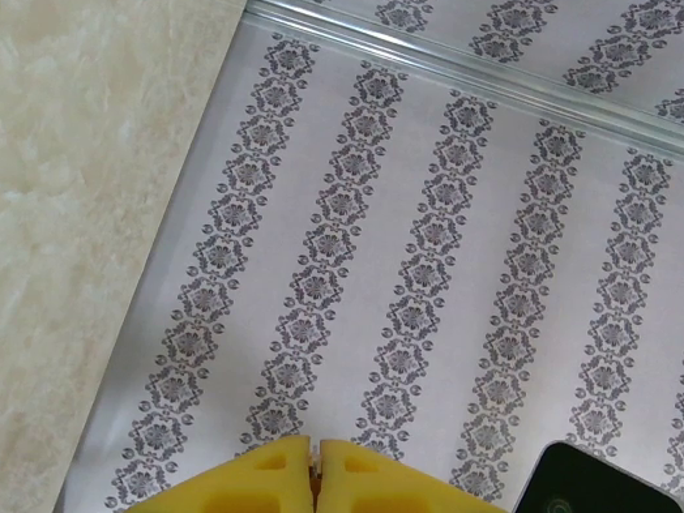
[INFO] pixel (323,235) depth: 27.3in
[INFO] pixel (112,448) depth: 23.7in
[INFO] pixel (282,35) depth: 29.3in
